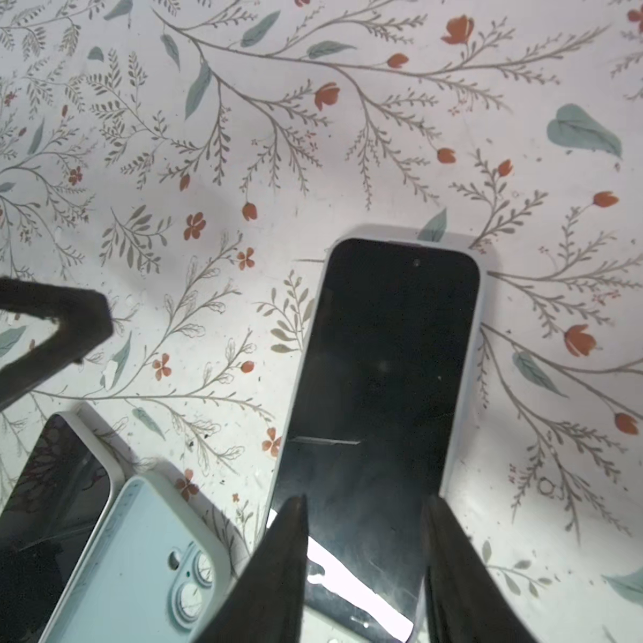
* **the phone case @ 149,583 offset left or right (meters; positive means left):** 0.109
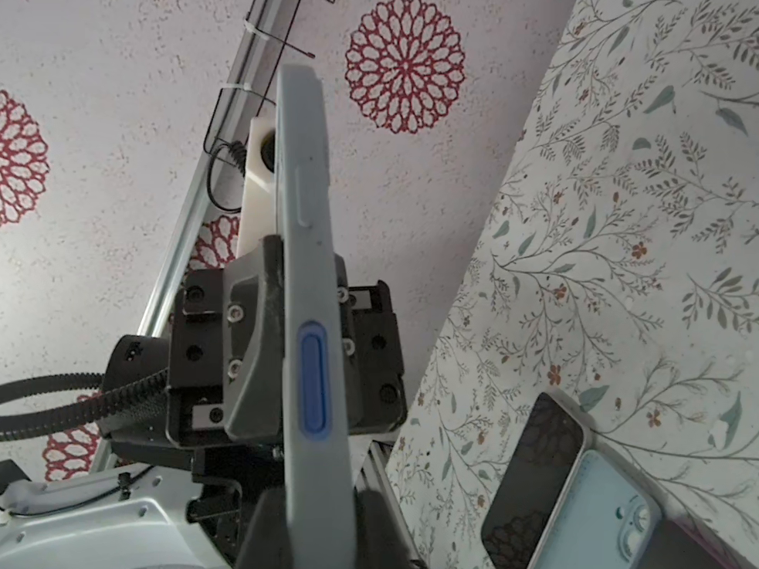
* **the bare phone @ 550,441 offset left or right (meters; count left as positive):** -0.190
